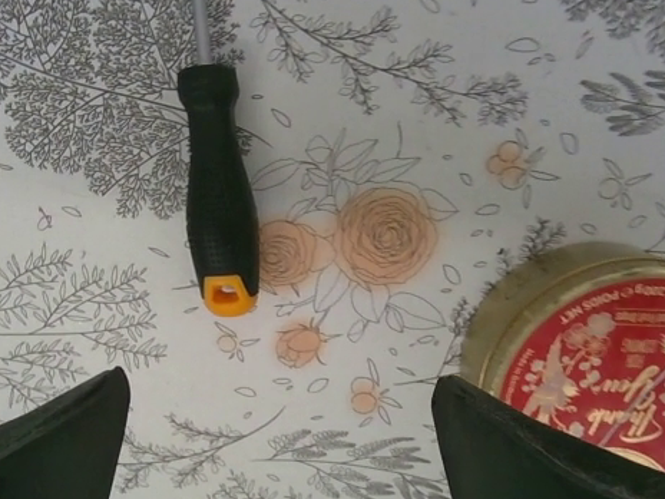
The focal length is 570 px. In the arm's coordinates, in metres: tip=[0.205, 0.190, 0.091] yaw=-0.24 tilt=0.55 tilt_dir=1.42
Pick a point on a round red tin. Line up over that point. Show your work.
Round red tin: at (627, 367)
Where the gripper would land: (293, 298)
Gap right in the picture ≈ 0.117 m
Gap up in the picture ≈ -0.012 m
Picture right, in the arm's axes = (cos(yaw), sin(yaw)) = (cos(-0.24), sin(-0.24)) = (0.971, -0.238)
Picture up, in the arm's axes = (-sin(yaw), cos(yaw)) = (0.238, 0.971)
Move = gap right · picture right + gap up · picture up = 0.117 · (0.971, -0.238) + (-0.012) · (0.238, 0.971) = (0.111, -0.039) m
Goal = tip + move = (0.205, 0.190) + (0.111, -0.039) = (0.316, 0.151) m
Distance to move = √(0.111² + (-0.039)²) = 0.118 m
Lined up before moving (within 0.02 m)? 0.118 ≥ 0.02, so no
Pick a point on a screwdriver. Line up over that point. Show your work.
Screwdriver: at (221, 188)
Where the gripper would land: (293, 298)
Gap right in the picture ≈ -0.024 m
Gap up in the picture ≈ 0.046 m
Picture right, in the arm's axes = (cos(yaw), sin(yaw)) = (cos(-0.24), sin(-0.24)) = (0.971, -0.238)
Picture up, in the arm's axes = (-sin(yaw), cos(yaw)) = (0.238, 0.971)
Move = gap right · picture right + gap up · picture up = -0.024 · (0.971, -0.238) + 0.046 · (0.238, 0.971) = (-0.012, 0.050) m
Goal = tip + move = (0.205, 0.190) + (-0.012, 0.050) = (0.193, 0.240) m
Distance to move = √((-0.012)² + 0.050²) = 0.051 m
Lined up before moving (within 0.02 m)? 0.051 ≥ 0.02, so no
